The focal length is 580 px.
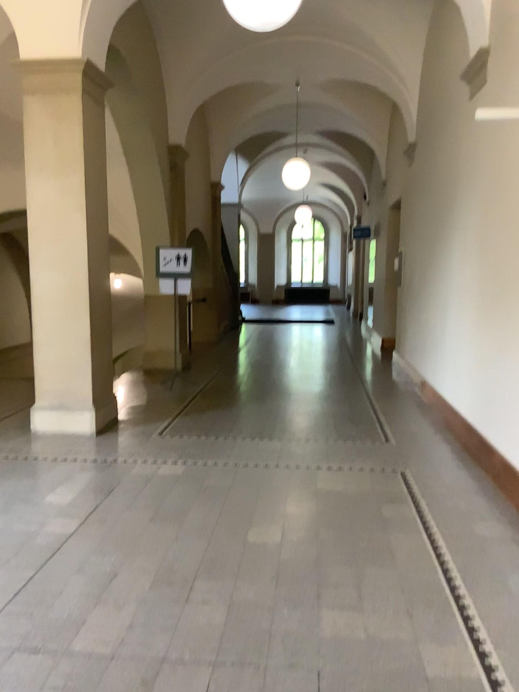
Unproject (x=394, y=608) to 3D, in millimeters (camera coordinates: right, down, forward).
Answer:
(641, 1269, 2705)

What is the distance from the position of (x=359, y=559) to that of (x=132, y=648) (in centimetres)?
135

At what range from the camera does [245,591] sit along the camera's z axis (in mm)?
2828

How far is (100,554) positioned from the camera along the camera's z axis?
320 centimetres

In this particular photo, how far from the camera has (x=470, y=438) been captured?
463 centimetres

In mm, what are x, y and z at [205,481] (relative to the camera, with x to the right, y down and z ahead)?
(-403, 1086, 4375)

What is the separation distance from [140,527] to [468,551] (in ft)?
6.36

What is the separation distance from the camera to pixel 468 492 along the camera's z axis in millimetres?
4152

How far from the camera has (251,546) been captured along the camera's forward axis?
10.9 ft

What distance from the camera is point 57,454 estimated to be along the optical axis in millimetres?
4906

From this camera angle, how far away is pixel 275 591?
2.83 meters

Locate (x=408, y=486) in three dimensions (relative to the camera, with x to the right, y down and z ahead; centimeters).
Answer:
(112, 110, 429)

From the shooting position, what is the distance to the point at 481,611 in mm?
2693

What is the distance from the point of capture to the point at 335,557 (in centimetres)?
320

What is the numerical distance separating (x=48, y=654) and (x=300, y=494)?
2.13 metres
